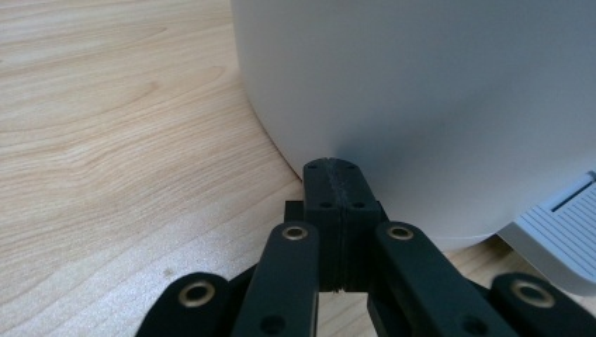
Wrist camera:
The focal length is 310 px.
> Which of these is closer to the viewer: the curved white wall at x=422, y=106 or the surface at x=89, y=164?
The curved white wall at x=422, y=106, it seems.
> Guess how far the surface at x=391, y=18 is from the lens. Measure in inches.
Its depth is about 3.1 in.
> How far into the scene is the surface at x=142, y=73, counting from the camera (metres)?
The depth is 0.186 m.
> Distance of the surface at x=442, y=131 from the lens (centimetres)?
It's about 8.9 cm away.
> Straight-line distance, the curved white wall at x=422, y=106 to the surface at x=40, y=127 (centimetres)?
Approximately 18.0 cm.
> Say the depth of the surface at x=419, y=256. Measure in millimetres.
The depth is 65 mm.
